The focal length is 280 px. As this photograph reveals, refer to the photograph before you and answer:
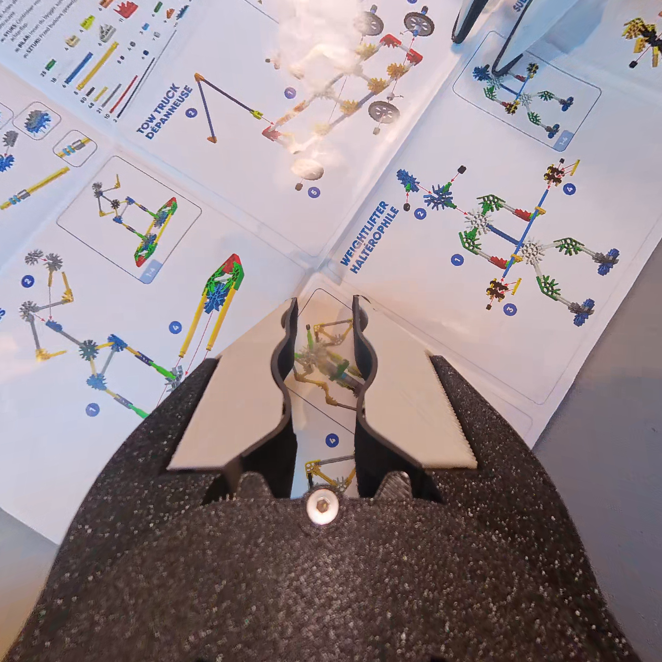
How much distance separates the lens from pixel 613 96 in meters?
0.159

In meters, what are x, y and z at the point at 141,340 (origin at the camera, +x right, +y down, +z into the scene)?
(-0.103, 0.005, 0.151)

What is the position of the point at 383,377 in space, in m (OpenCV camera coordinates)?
(0.017, 0.015, 0.088)

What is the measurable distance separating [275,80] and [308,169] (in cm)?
5.9

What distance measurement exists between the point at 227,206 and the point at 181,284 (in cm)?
5.2

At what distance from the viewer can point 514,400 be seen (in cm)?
14.7

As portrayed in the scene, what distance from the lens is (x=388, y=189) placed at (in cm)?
15.8

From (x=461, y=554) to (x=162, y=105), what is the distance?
0.783 feet

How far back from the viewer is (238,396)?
0.080 meters

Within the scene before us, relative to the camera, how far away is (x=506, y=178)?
15.6 centimetres

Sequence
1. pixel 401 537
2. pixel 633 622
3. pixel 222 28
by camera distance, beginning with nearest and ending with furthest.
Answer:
pixel 401 537 < pixel 633 622 < pixel 222 28

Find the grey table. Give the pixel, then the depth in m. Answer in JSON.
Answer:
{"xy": [616, 412], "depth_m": 0.147}

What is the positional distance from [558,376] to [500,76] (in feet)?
0.575

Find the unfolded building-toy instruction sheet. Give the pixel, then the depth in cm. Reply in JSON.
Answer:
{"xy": [250, 222], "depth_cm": 15.7}

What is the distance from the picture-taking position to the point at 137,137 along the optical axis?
6.37 inches

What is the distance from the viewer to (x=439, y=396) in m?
0.081

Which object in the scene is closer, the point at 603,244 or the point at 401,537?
the point at 401,537

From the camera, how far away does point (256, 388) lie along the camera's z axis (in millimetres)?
83
